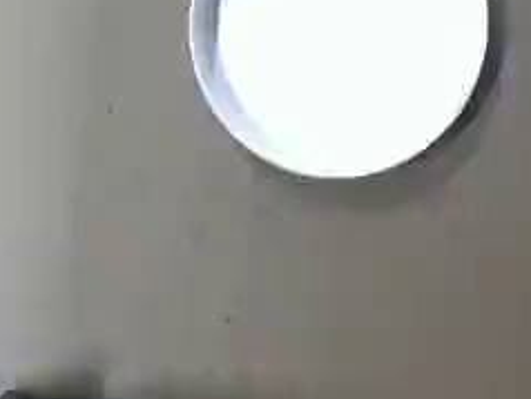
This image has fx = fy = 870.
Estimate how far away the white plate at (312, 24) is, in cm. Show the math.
True size ≈ 18.7 cm
Opposite edges: (190, 24), (487, 24)
Size in pixels = 487 - 190 = 297 px
Depth = focal length · true size / size in pixels = 870 · 18.7 / 297 = 54.8 cm
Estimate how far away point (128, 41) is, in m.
0.555
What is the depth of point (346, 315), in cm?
57.5
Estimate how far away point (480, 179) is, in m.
0.563
